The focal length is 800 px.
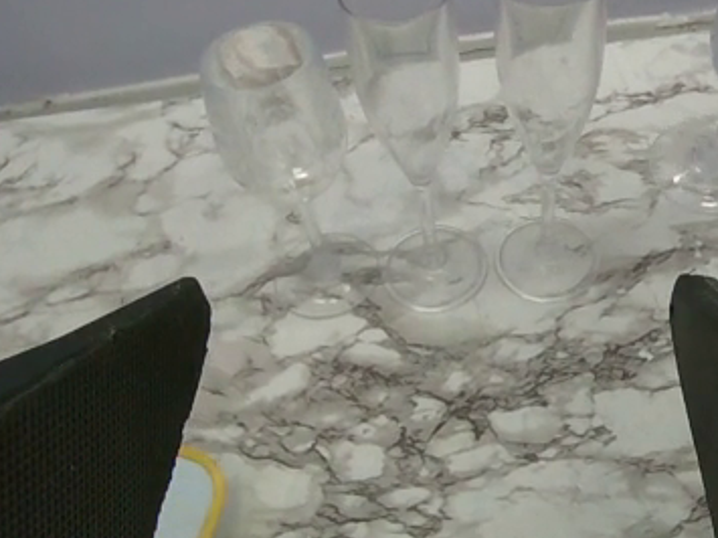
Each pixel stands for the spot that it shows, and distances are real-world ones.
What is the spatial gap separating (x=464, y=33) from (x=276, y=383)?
0.362m

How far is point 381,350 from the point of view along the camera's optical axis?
1.602ft

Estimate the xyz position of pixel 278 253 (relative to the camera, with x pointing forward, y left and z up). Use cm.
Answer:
(55.1, 5.3, 1.1)

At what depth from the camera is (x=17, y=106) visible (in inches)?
28.50

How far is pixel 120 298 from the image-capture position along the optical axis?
0.550m

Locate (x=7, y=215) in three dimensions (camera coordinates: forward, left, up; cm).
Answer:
(61.9, 25.4, 4.1)

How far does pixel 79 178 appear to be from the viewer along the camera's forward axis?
632mm

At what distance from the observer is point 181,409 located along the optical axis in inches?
5.57

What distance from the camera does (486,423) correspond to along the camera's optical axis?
0.446 meters

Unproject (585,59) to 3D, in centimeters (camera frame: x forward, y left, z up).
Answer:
(35.7, -10.6, 9.8)

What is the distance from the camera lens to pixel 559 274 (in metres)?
0.497

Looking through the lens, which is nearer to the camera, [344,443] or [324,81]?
[324,81]

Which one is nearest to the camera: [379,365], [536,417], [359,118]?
[536,417]

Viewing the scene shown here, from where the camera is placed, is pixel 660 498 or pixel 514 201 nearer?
pixel 660 498

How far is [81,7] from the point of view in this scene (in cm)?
66.1

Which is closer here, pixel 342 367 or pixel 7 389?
pixel 7 389

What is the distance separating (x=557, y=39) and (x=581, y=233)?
0.647 ft

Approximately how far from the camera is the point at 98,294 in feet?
1.819

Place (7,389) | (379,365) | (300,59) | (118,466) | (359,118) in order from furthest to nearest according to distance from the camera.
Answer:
(359,118)
(379,365)
(300,59)
(118,466)
(7,389)

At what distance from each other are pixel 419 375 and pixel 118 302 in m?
0.209

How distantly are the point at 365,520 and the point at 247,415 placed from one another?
0.096 metres

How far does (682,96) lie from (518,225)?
18.6 centimetres

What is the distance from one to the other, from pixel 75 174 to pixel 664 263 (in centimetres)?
44.0
